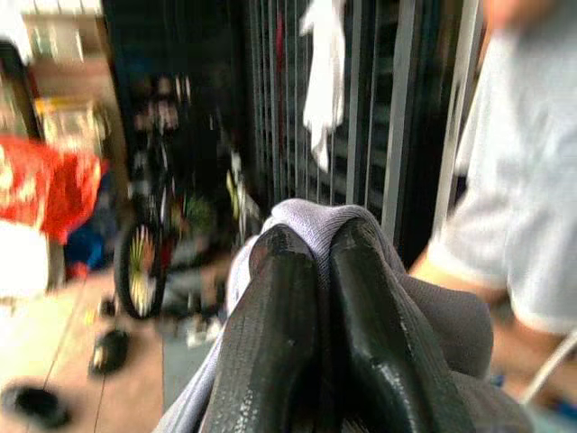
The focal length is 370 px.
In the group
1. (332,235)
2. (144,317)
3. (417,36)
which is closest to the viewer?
(332,235)

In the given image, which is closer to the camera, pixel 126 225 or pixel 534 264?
pixel 534 264

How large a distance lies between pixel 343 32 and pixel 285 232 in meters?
1.040

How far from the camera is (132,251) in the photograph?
1176 mm

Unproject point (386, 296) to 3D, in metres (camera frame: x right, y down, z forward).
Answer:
(0.017, 0.015, 0.063)

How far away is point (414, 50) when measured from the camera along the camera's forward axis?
885mm

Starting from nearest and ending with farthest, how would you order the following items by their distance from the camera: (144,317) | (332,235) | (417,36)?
(332,235) < (417,36) < (144,317)

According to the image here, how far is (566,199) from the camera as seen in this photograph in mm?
506

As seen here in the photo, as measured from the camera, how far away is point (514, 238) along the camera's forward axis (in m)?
0.580

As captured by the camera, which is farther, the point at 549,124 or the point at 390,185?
the point at 390,185

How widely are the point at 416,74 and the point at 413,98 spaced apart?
5.8 cm

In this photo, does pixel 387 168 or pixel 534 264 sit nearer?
pixel 534 264

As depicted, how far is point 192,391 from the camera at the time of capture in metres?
0.089

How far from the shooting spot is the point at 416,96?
36.19 inches

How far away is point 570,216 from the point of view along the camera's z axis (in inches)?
19.96

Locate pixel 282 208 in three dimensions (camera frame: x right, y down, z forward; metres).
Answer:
(-0.001, -0.001, 0.092)

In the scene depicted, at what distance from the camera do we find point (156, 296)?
1289mm

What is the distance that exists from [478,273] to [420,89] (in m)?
0.498

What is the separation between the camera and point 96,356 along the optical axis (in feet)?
3.600

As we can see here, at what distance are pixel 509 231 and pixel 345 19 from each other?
69.6 cm

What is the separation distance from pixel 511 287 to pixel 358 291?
0.659 meters

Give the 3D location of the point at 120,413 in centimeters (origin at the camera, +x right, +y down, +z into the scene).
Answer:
(-44.7, 53.8, 96.9)

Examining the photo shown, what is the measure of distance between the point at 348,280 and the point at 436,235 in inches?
28.29
